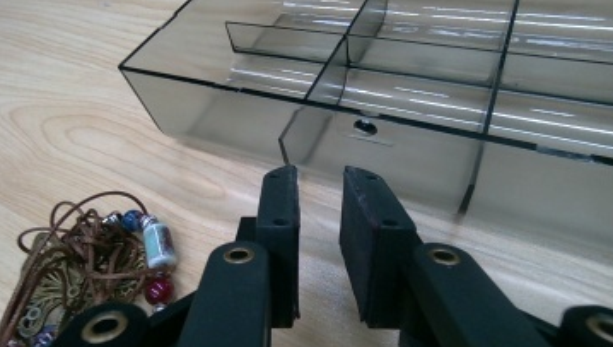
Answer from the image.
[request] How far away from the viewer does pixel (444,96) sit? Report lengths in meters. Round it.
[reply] It's roughly 0.16 meters from the lens.
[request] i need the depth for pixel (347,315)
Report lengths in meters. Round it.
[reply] Its depth is about 0.11 meters.
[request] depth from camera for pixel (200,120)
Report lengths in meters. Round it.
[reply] Looks like 0.14 meters.
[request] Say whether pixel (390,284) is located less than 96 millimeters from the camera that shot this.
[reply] yes
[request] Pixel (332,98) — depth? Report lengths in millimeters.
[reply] The camera is 164 millimeters from pixel (332,98).
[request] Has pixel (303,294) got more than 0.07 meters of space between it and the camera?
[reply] yes
